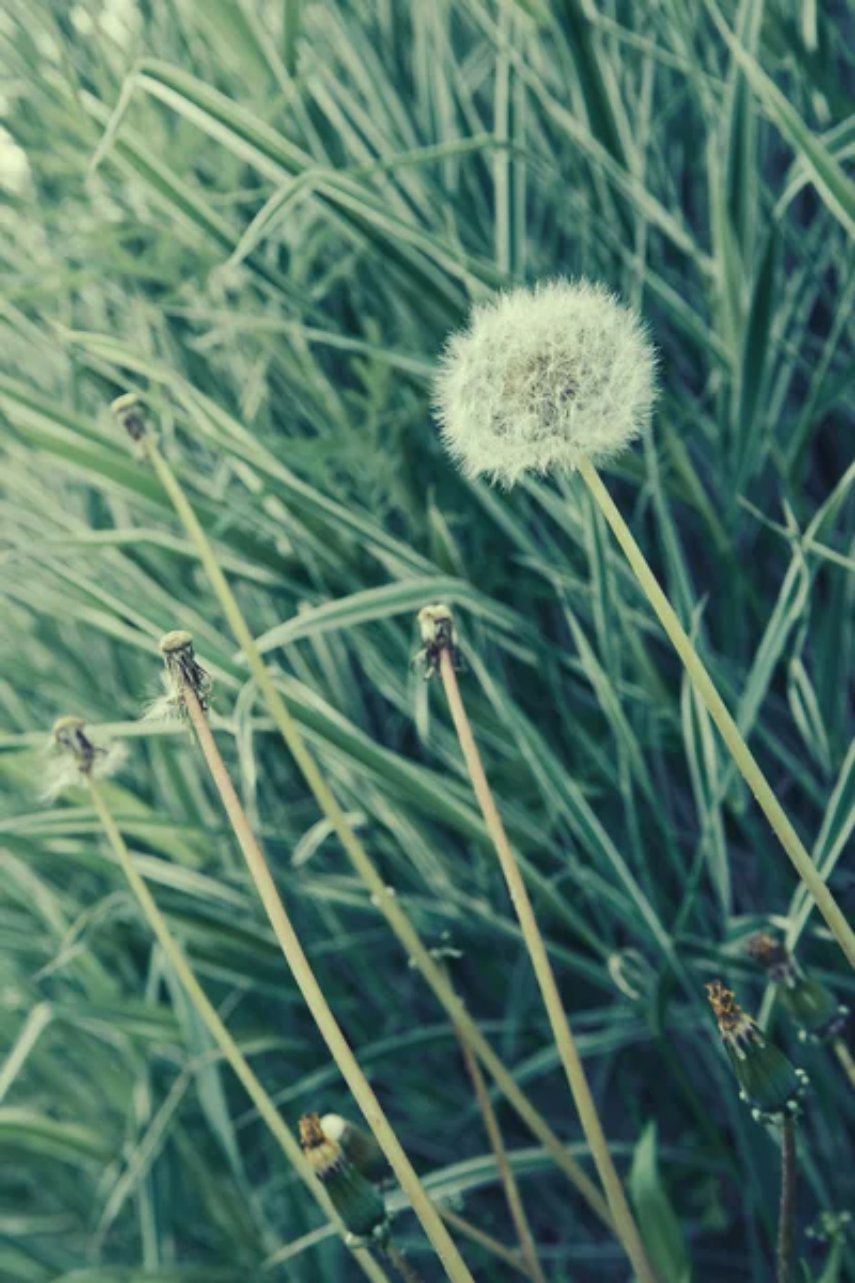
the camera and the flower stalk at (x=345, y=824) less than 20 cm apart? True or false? False.
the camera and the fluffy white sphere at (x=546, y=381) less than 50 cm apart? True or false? True.
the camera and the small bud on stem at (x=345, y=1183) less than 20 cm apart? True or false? False.
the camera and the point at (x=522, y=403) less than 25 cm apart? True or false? False.
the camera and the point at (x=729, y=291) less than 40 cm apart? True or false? False.
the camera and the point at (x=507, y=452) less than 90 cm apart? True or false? True.
